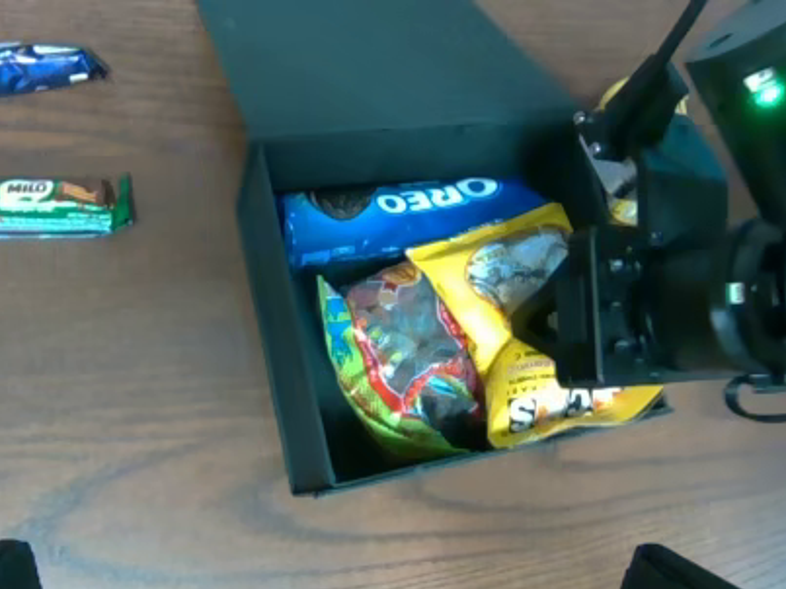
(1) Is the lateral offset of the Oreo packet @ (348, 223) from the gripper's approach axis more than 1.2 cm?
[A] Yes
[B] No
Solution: A
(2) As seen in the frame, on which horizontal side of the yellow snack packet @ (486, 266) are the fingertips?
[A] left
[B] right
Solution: A
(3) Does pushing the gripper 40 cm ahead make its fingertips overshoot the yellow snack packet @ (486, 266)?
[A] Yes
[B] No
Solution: A
